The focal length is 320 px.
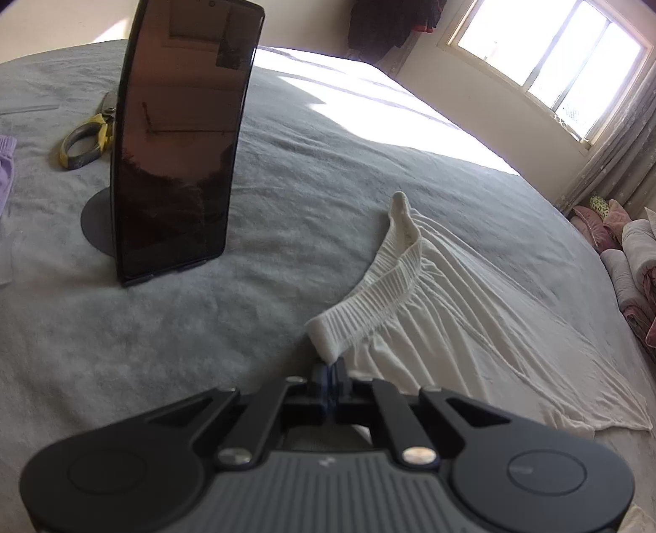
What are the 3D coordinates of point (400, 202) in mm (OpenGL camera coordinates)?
(74, 66, -311)

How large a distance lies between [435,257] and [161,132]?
24.4cm

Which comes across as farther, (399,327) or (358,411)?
(399,327)

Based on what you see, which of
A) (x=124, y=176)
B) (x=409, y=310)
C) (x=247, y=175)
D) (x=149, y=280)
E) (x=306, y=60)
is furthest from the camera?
(x=306, y=60)

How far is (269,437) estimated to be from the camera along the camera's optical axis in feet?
0.227

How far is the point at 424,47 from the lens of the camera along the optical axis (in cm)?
197.0

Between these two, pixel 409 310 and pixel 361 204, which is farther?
pixel 361 204

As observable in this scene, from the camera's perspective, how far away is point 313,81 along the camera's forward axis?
660 millimetres

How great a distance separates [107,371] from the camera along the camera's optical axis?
0.109 m

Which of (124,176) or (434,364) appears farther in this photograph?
(434,364)

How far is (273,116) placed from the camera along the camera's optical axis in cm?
38.6

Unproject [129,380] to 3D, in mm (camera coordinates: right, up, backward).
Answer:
(-87, -48, -111)

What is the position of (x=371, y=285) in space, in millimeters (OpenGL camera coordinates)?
(28, -12, -199)

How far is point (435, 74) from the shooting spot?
204.2cm

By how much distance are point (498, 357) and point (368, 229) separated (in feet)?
0.522

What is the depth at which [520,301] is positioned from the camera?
329mm

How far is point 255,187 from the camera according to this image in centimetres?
25.4

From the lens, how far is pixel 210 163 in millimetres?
163

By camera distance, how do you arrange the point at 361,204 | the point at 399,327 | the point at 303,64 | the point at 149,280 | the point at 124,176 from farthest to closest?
the point at 303,64 > the point at 361,204 > the point at 399,327 > the point at 149,280 > the point at 124,176

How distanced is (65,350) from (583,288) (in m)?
0.846

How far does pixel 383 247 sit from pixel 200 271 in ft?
0.474

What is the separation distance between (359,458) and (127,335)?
123 millimetres

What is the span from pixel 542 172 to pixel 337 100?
6.947ft
